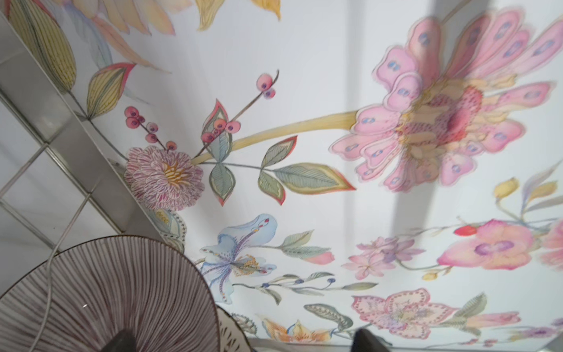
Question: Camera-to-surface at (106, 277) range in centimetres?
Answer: Roughly 13.9 centimeters.

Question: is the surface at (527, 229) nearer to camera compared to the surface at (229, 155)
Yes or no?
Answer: no

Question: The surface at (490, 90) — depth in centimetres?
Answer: Looks like 22.6 centimeters.

